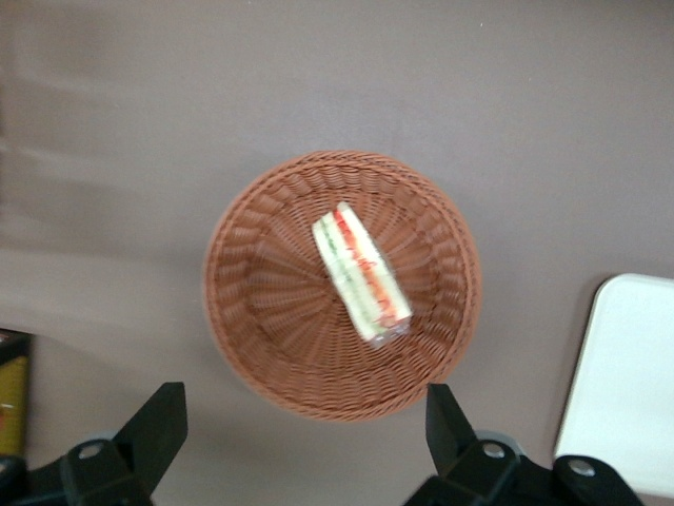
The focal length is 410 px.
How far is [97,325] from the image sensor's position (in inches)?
19.66

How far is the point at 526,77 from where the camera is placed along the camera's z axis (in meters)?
0.445

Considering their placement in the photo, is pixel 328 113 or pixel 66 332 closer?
pixel 328 113

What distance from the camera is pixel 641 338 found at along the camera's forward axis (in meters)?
0.485

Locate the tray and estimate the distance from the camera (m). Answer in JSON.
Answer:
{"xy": [620, 391], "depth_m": 0.495}

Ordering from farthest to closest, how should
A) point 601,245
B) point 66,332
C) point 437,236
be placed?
point 66,332 > point 601,245 > point 437,236

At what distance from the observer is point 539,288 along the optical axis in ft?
1.577

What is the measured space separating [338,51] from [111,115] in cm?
26.7

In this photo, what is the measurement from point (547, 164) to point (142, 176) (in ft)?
1.518

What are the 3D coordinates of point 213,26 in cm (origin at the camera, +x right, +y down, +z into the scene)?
(-13.9, -25.4, 44.5)

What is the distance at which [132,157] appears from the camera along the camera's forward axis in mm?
468

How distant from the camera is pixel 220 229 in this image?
42.3 centimetres

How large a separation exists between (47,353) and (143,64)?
1.210ft

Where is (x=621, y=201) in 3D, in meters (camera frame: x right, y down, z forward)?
(0.322, -0.065, 0.463)

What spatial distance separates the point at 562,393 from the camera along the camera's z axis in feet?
1.638

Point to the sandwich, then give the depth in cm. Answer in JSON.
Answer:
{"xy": [360, 271], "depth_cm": 38.3}

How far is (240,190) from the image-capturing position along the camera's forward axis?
1.545 feet

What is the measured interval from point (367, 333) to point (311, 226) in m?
0.154

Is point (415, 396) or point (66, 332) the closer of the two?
point (415, 396)
